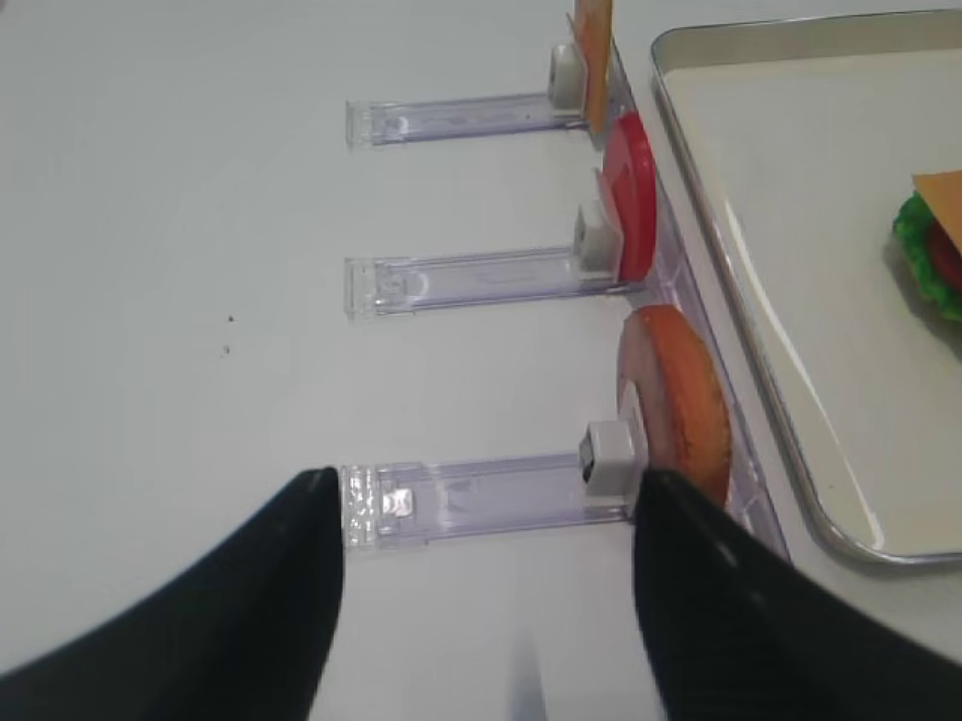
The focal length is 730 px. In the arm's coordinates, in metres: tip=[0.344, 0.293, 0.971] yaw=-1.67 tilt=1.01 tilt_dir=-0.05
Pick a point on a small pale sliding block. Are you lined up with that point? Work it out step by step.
Small pale sliding block: at (609, 455)
Going straight down, the gripper lands at: (518, 710)
Offset right in the picture ≈ 0.040 m
Offset up in the picture ≈ 0.083 m
Picture right, in the arm's axes = (cos(yaw), sin(yaw)) = (cos(-1.67), sin(-1.67)) = (-0.099, -0.995)
Picture up, in the arm's axes = (-sin(yaw), cos(yaw)) = (0.995, -0.099)
Move = offset right × picture right + offset up × picture up = 0.040 × (-0.099, -0.995) + 0.083 × (0.995, -0.099) = (0.079, -0.048) m
Target = tip + move = (0.344, 0.293) + (0.079, -0.048) = (0.423, 0.245) m
Distance to move = √(0.079² + (-0.048)²) = 0.092 m
Lined up (within 0.02 m)? 0.092 ≥ 0.02, so no
